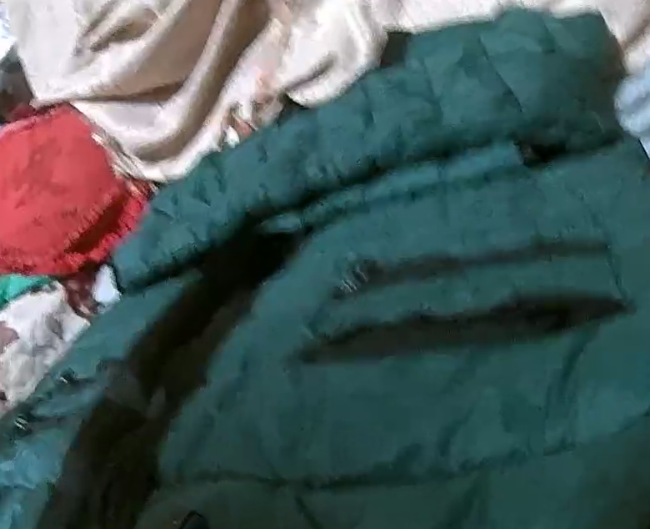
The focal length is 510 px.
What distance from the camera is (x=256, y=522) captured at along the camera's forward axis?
12.8 centimetres

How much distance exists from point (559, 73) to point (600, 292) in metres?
0.225

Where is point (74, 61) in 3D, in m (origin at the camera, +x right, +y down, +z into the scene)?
(-0.492, -0.410, 0.861)

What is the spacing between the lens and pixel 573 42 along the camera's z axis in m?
0.331

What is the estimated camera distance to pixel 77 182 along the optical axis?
0.759 meters

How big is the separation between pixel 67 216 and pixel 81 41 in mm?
370

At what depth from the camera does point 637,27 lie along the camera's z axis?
1.154ft

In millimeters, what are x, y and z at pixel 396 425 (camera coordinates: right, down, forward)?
(19, 43, 133)

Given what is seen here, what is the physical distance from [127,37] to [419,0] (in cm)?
53.0

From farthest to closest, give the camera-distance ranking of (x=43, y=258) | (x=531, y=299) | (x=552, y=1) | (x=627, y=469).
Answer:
1. (x=43, y=258)
2. (x=552, y=1)
3. (x=531, y=299)
4. (x=627, y=469)

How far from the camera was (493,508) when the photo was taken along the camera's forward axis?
9.9cm

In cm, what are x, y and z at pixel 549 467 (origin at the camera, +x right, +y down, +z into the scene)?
(5.0, 4.4, 10.0)

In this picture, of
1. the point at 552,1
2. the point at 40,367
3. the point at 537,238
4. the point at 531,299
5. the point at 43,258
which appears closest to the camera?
the point at 531,299

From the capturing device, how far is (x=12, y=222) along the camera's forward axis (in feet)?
2.456

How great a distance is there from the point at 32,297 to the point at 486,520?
30.61 inches

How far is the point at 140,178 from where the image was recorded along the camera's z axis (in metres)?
0.753

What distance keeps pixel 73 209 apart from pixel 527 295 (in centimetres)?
76.7

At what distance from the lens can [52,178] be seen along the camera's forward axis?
0.762 m

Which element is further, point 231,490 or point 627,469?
point 231,490

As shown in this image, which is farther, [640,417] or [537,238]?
[537,238]

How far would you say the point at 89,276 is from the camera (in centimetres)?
74.8

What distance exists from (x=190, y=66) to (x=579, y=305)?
0.686 metres

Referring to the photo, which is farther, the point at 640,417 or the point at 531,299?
the point at 531,299
